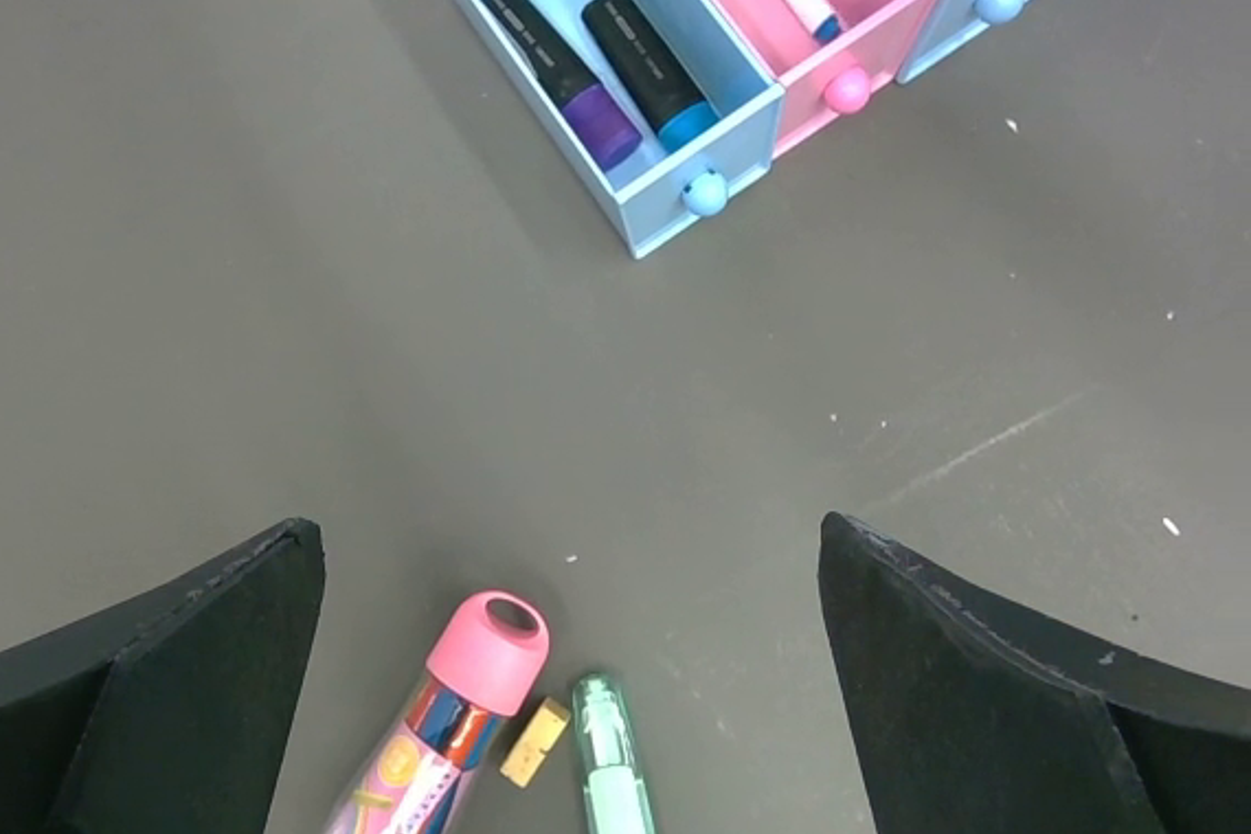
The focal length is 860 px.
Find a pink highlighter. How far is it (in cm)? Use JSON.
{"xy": [435, 758], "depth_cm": 33.6}
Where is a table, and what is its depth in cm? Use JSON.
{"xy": [178, 229], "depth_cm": 42.4}
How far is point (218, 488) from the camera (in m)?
0.40
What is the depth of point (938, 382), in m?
0.37
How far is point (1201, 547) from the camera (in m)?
0.35
